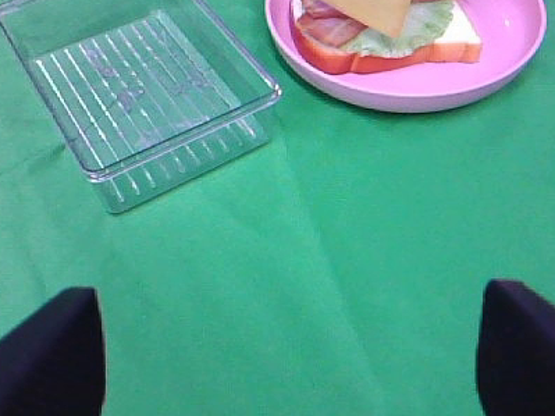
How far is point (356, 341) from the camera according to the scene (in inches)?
15.19

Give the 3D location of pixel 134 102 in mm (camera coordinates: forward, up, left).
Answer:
(497, 77, 104)

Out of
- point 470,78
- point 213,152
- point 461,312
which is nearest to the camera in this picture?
point 461,312

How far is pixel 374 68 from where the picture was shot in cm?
50.0

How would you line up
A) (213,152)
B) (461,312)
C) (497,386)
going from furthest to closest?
(213,152), (461,312), (497,386)

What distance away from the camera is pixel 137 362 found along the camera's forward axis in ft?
1.25

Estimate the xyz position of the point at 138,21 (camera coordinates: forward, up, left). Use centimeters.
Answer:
(55.1, 15.2, 11.3)

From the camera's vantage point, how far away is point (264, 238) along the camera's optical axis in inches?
16.76

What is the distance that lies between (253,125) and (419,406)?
0.20m

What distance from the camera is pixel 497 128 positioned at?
1.557ft

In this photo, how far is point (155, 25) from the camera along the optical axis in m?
0.55

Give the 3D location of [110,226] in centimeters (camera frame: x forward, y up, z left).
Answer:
(43.5, -1.1, 10.5)

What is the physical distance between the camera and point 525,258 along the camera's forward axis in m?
0.41

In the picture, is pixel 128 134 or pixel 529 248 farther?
pixel 128 134

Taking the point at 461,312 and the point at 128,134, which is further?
the point at 128,134

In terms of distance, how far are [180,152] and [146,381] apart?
0.14 metres

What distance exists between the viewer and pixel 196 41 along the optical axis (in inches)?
20.55

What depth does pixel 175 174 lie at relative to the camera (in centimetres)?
45.0

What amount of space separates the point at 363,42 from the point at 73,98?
0.22m

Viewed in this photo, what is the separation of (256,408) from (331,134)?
0.641 feet

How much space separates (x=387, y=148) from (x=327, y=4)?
123mm

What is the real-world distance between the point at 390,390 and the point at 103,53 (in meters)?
0.33

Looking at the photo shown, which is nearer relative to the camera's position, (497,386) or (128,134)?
(497,386)
